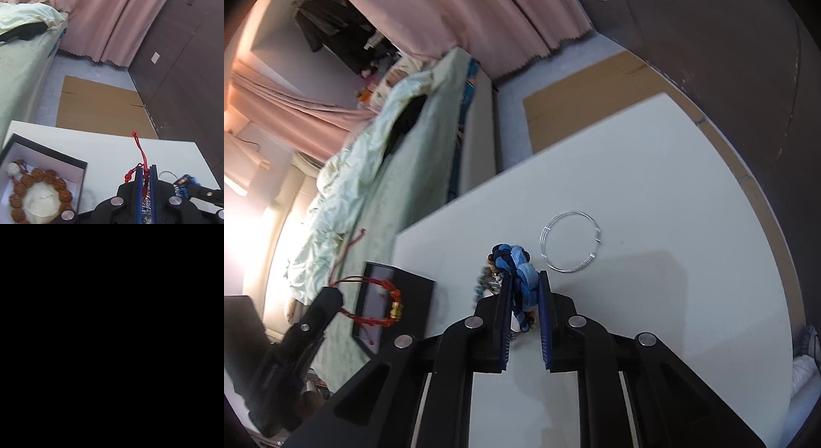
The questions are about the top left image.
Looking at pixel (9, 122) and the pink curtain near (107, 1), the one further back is the pink curtain near (107, 1).
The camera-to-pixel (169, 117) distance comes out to 105 cm.
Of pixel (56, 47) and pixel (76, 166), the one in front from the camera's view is pixel (76, 166).
